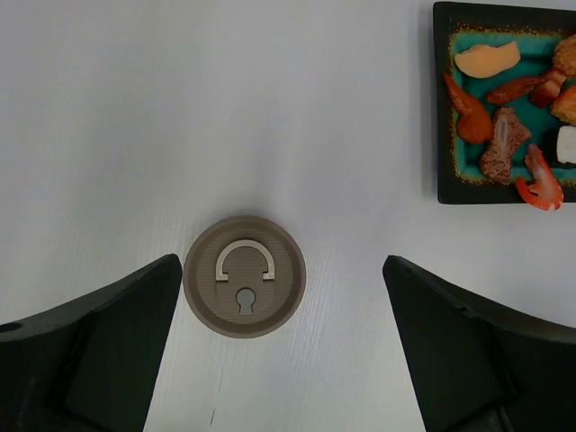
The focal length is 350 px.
The remaining forward travel before the fingers are even with the grey-brown lid is 96 mm.
From the hand's current position, the grey-brown lid is to the left.
